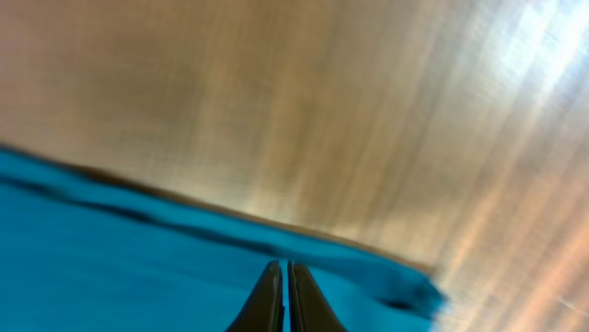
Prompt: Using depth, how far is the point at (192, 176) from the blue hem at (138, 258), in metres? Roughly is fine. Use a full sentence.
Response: The point at (192, 176) and the blue hem at (138, 258) sit about 0.05 m from each other.

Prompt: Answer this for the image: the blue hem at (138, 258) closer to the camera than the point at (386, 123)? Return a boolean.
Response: False

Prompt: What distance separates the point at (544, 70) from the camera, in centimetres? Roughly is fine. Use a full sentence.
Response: The depth of the point at (544, 70) is 9 cm.

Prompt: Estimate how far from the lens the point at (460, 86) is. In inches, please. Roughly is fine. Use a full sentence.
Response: Along the camera's viewing axis, the point at (460, 86) is 4 in out.

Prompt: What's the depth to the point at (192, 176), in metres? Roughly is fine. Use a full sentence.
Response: The depth of the point at (192, 176) is 0.11 m.

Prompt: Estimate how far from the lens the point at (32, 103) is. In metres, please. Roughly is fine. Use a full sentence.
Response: In this image, the depth of the point at (32, 103) is roughly 0.11 m.

